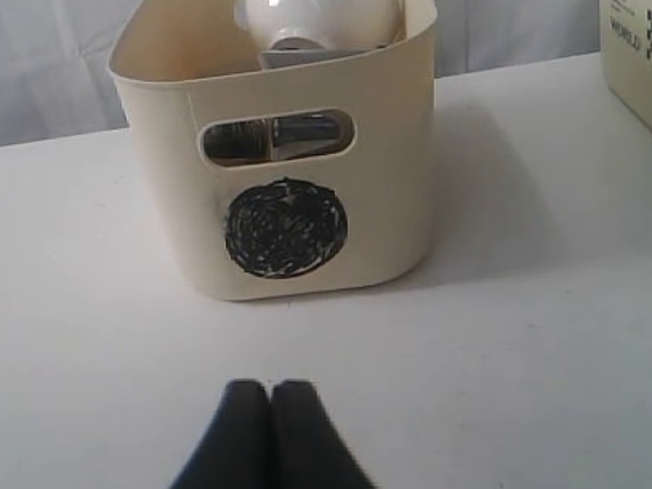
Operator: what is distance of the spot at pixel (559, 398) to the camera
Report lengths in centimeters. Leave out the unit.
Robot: 36.9
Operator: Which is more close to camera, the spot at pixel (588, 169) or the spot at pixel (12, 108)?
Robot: spot at pixel (588, 169)
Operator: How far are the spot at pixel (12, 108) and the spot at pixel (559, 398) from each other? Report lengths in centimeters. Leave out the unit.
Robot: 61.7
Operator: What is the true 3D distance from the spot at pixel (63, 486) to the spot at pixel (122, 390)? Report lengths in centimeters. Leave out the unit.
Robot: 6.4
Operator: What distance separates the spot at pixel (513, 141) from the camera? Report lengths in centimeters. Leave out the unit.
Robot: 59.7
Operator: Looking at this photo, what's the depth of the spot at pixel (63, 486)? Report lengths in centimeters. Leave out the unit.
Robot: 35.4
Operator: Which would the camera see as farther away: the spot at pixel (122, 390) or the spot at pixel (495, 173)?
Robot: spot at pixel (495, 173)
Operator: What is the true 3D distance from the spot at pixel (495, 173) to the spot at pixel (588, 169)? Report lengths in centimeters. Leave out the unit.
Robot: 5.9
